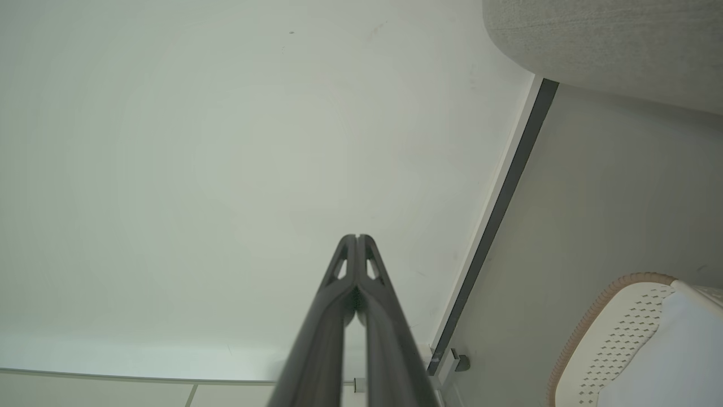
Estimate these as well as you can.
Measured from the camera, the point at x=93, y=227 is 0.74 meters away.
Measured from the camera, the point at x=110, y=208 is 0.71 meters away.
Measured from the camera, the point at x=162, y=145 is 0.64 meters away.
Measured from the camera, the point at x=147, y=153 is 0.64 meters away.
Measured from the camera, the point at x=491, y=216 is 0.79 meters away.
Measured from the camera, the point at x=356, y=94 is 0.61 meters away.
